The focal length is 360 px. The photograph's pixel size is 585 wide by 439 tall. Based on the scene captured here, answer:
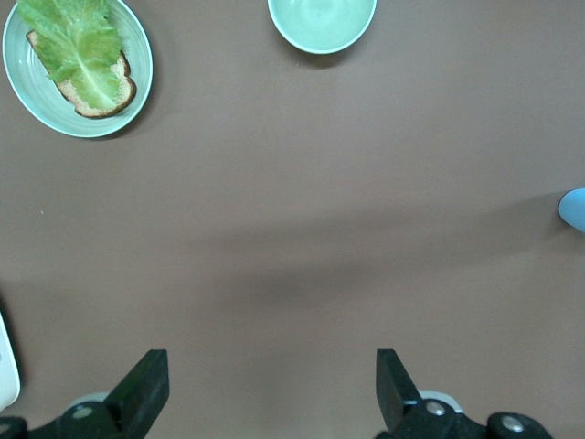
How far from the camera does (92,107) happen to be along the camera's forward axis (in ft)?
1.589

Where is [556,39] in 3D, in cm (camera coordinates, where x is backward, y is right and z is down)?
(-49.3, 36.6, -25.7)

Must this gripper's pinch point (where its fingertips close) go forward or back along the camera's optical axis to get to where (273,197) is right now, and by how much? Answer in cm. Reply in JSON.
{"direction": "forward", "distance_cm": 37.8}

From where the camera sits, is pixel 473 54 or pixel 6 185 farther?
pixel 6 185

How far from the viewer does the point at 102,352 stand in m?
0.599

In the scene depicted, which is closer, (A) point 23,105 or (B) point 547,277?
(A) point 23,105

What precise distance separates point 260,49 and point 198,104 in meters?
0.117

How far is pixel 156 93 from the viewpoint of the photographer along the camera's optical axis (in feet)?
1.678

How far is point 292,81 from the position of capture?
1.664 feet

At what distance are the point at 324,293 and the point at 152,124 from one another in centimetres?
36.9

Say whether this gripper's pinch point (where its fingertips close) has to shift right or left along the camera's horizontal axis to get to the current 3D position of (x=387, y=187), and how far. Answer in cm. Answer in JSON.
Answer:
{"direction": "right", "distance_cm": 15.0}

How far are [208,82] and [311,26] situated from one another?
0.163m

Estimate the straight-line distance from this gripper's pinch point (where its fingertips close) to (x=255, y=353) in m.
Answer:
0.464

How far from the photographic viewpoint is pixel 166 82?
50.8 centimetres

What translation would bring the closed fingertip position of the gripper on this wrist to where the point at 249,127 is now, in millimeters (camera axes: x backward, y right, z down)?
(-356, -58, -203)

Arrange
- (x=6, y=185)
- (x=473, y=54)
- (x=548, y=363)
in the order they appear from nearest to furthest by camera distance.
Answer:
(x=473, y=54) < (x=6, y=185) < (x=548, y=363)

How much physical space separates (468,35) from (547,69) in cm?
12.6

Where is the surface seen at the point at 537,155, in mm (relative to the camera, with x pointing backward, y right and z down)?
(-527, 364, -101)

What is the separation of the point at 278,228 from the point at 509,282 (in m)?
0.383

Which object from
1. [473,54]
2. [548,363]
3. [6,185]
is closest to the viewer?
[473,54]

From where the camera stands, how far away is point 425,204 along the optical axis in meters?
0.543

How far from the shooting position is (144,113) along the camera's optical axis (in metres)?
0.517

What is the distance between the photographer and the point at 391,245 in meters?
0.557

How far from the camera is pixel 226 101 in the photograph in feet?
1.684

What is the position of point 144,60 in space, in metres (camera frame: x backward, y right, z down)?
(-0.490, -0.210, -0.227)

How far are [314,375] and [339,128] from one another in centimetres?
41.0
